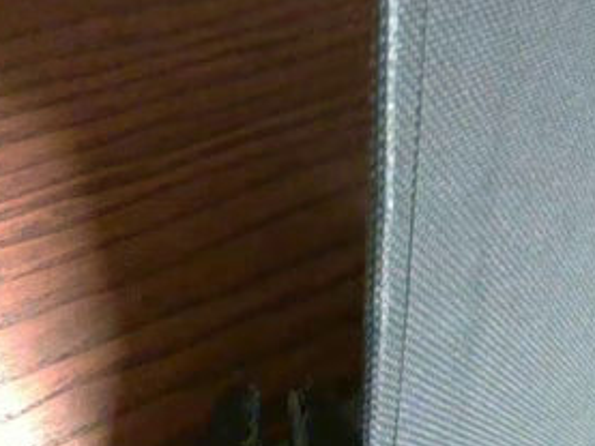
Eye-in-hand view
The distance from the camera to point (114,41) is 185 mm.
The distance from the camera to point (243,56) comes out to 211 mm.
The distance separating point (224,196) and point (71,279) is roughly 51 mm.
In this image, the depth of point (263,138) is roughly 217 mm.
The range from the camera to point (323,80) is 231 mm.
Point (224,196) lies at roughly 209 mm from the camera.
A straight line from point (323,80) to point (114,41) would be 74 mm long.
